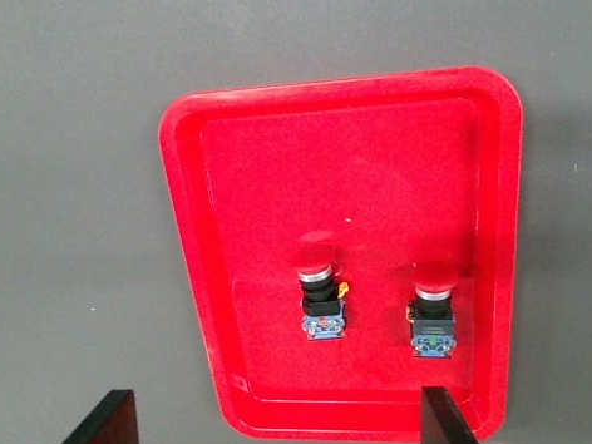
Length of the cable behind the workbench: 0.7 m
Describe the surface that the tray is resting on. The tray is on a plain, flat grey surface.
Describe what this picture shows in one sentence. Two push-button switches with red mushroom-shaped heads lie in a red tray, with the dark tips of a gripper visible at the bottom edge.
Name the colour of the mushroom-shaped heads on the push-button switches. Red
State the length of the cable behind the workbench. 0.7 m
Can I get the width of the red tray at pixel (333,168), in mm? 266 mm
